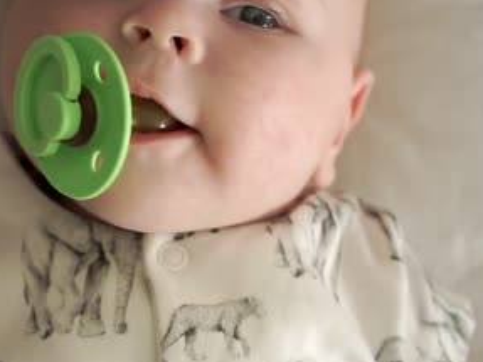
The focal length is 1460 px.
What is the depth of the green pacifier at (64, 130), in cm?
40.0
